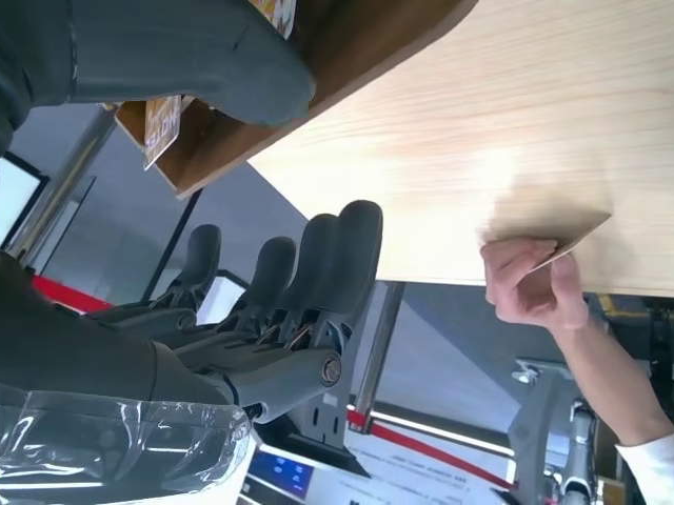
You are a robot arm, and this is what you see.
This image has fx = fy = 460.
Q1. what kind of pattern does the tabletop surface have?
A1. It has a light wood grain with fine streaks running along it.

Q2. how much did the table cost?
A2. Can't tell, nothing in the photo shows its price.

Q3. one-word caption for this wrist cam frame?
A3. Handover

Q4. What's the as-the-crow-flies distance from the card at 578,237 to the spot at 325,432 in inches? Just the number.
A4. 43.0

